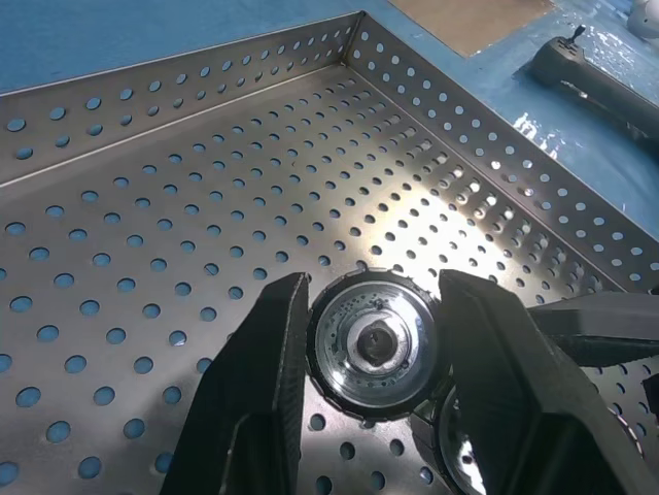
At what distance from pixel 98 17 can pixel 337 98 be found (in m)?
0.15

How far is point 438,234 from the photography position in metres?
0.23

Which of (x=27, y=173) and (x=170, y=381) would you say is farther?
(x=27, y=173)

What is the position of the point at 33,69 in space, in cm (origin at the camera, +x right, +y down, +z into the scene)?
(-14.4, -8.7, 19.1)

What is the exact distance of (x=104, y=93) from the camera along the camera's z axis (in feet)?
0.54

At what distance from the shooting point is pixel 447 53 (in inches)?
15.42

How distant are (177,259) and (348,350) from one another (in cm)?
9.5

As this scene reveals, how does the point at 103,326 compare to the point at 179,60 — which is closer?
the point at 103,326

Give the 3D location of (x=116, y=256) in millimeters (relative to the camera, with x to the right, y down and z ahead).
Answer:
(-84, 3, 157)

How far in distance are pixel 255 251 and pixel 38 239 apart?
8.4 cm

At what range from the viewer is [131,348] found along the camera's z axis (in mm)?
140

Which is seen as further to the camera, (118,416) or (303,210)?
(303,210)

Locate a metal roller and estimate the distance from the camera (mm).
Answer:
(375, 347), 102 mm

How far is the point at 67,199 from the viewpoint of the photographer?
6.41 inches

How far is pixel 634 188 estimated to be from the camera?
1.234ft

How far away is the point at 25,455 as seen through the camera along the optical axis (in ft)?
0.37

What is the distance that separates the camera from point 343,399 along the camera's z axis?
10.0 centimetres

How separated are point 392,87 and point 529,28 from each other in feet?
1.28
